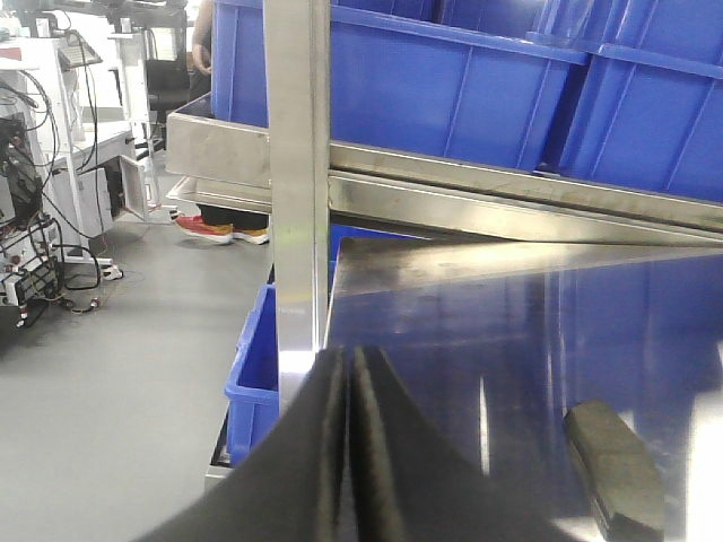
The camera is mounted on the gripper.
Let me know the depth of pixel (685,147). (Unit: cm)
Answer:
69.7
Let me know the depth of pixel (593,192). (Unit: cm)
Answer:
67.6
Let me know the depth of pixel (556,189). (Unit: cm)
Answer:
67.4
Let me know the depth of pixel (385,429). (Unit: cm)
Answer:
8.5
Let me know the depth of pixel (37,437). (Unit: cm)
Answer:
149.8
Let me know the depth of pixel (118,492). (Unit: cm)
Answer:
132.7
